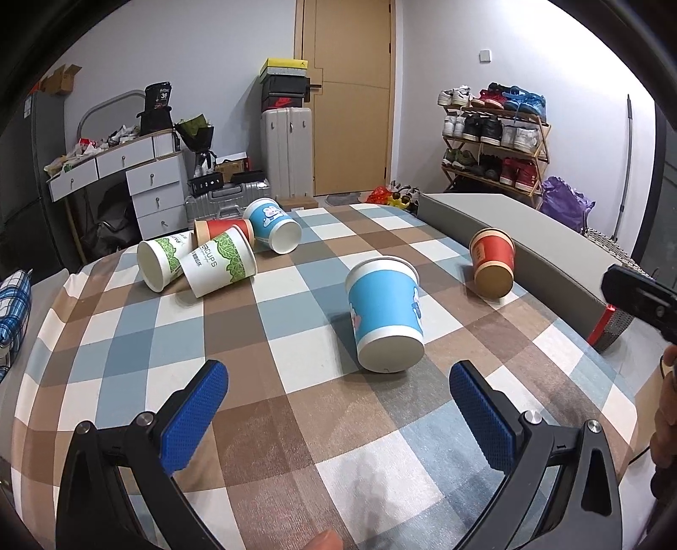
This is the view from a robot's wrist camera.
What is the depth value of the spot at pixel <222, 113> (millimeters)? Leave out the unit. 1447
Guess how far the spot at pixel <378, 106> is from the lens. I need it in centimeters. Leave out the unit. 188.5
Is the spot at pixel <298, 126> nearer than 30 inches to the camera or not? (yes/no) no
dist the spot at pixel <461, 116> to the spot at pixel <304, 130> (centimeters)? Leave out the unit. 94.8
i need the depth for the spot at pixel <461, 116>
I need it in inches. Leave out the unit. 45.6
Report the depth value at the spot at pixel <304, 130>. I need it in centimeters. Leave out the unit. 136.2
